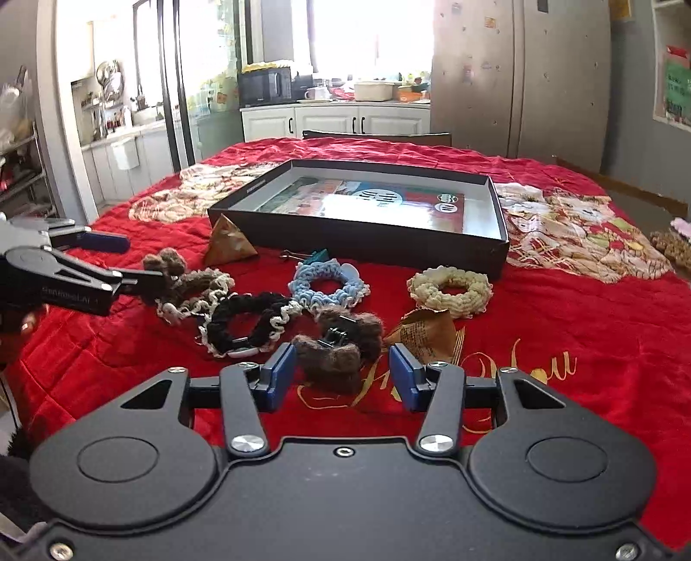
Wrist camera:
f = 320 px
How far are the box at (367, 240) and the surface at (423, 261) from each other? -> 5.6 cm
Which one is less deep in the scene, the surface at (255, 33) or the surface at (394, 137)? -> the surface at (394, 137)
